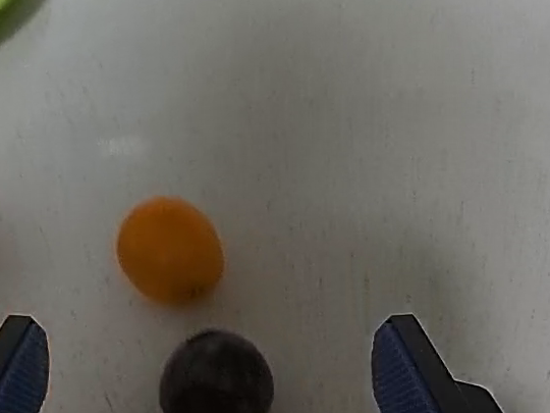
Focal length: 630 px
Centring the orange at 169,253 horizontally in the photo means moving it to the right.
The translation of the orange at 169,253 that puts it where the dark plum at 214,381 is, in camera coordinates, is 1.3cm to the right, 2.9cm down and 2.8cm back.
